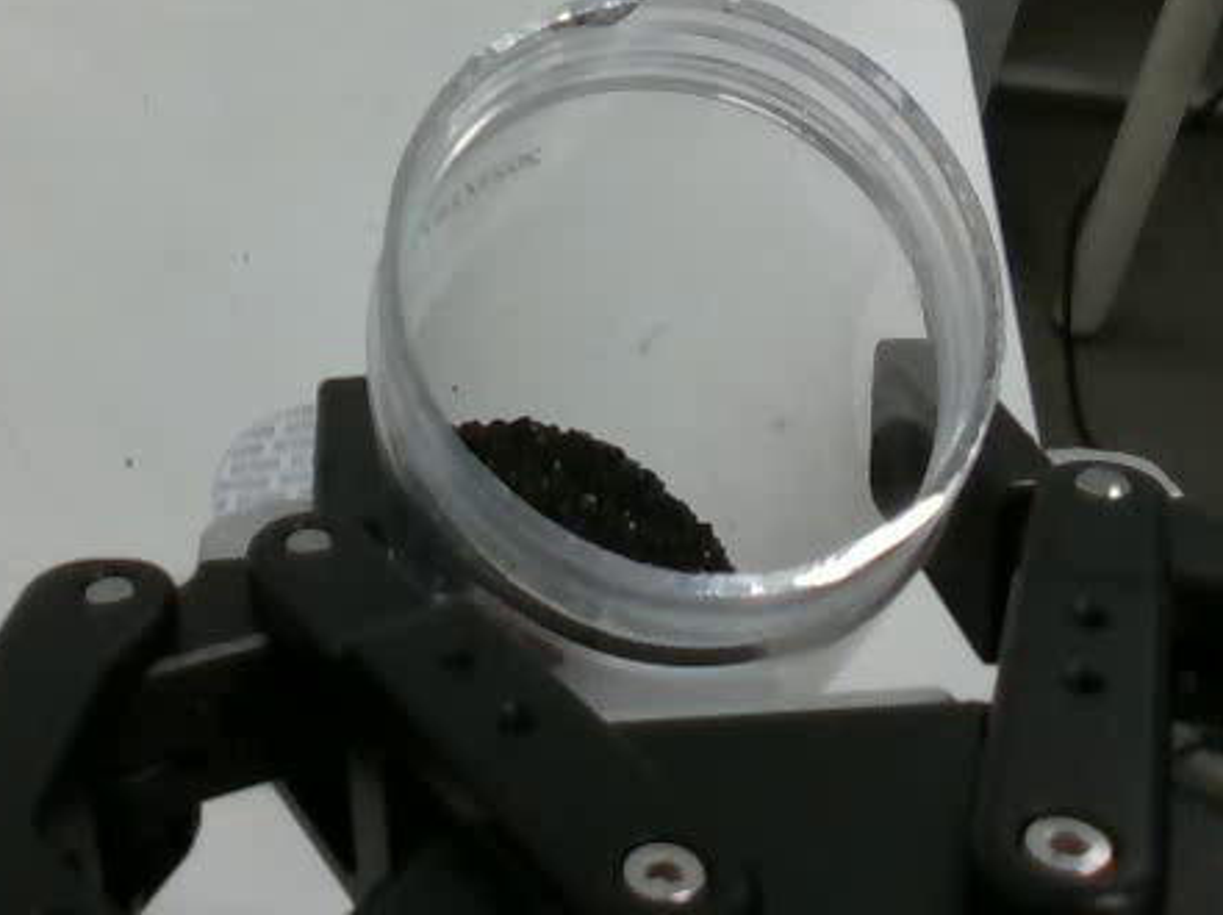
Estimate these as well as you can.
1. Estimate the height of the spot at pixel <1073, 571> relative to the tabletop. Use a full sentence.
Measured up from the tabletop, the spot at pixel <1073, 571> is at 14.9 inches.
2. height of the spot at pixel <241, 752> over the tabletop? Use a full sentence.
The spot at pixel <241, 752> is 14.0 inches above the tabletop.
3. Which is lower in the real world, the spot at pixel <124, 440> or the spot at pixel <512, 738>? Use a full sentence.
Of the spot at pixel <124, 440> and the spot at pixel <512, 738>, the spot at pixel <124, 440> is lower.
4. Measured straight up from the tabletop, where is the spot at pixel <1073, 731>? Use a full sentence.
Measured up from the tabletop, the spot at pixel <1073, 731> is at 15.3 inches.
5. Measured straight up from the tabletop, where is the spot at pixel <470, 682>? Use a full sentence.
Relative to the tabletop, the height of the spot at pixel <470, 682> is 15.2 inches.
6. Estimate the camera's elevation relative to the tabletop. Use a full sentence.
The lens's height over the tabletop is 19.0 inches.
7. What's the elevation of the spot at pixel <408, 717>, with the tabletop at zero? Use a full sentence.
The spot at pixel <408, 717> is 15.2 inches above the tabletop.
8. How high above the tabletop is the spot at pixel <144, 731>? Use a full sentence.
Relative to the tabletop, the height of the spot at pixel <144, 731> is 14.3 inches.
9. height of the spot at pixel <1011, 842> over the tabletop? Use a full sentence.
The spot at pixel <1011, 842> is 15.5 inches above the tabletop.
